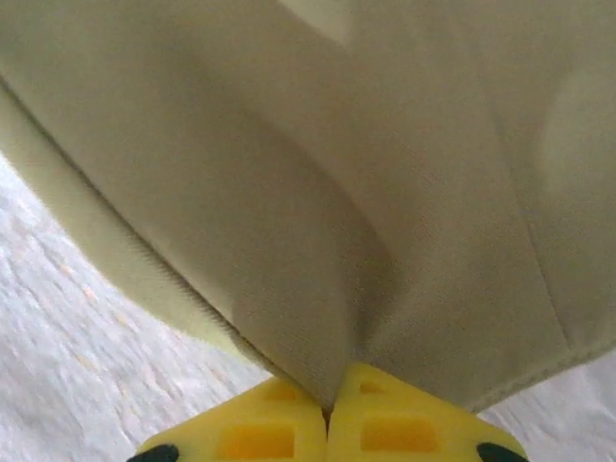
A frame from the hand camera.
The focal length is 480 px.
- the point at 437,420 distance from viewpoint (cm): 7
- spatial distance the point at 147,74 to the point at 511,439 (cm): 10
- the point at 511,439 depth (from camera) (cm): 7
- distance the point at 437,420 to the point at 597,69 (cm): 8
